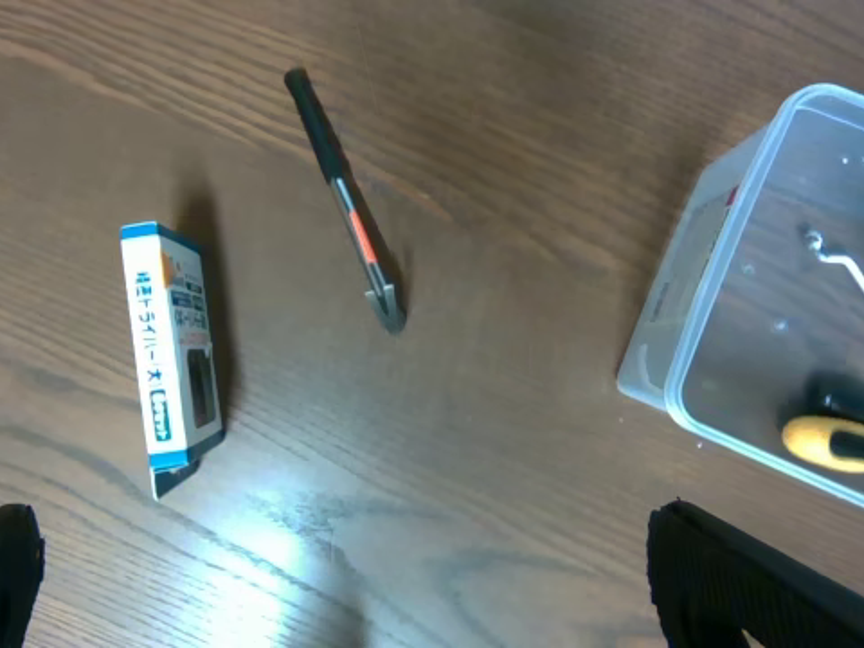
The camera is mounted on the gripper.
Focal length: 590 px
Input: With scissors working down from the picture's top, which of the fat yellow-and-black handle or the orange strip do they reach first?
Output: the orange strip
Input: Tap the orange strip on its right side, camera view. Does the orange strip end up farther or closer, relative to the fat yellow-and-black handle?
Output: farther
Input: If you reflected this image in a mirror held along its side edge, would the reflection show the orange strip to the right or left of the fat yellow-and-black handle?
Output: right
